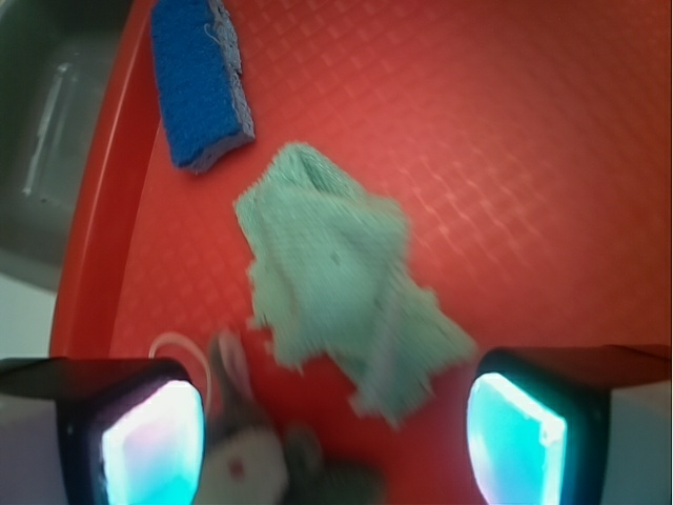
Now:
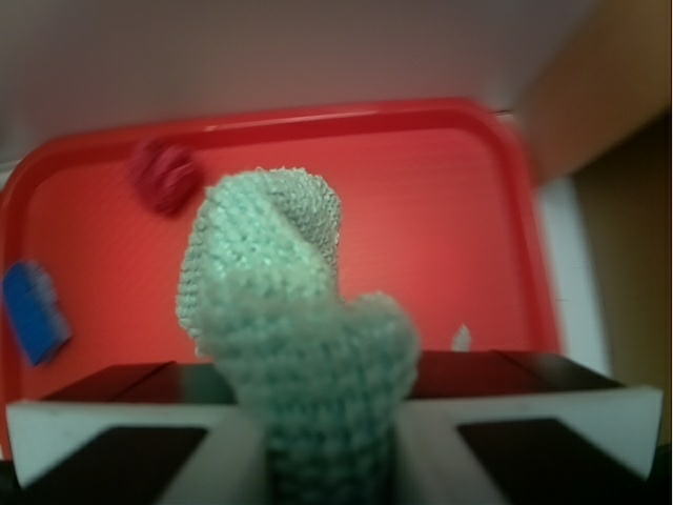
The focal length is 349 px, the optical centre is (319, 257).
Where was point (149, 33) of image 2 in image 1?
out of view
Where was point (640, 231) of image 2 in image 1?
out of view
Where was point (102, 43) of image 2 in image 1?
out of view
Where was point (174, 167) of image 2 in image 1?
out of view
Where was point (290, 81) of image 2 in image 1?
out of view
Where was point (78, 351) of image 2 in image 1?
[259, 168]
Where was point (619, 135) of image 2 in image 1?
out of view
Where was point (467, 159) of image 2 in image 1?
out of view
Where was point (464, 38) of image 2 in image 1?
out of view
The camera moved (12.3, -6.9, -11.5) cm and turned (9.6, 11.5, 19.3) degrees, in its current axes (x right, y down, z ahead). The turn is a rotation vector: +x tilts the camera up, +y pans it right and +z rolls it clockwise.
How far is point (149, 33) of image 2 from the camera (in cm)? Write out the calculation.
Match in image 1: out of view, so can't triangulate
Depth: about 18.4 cm
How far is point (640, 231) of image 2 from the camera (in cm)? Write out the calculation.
Match in image 1: out of view, so can't triangulate
Depth: about 21.5 cm
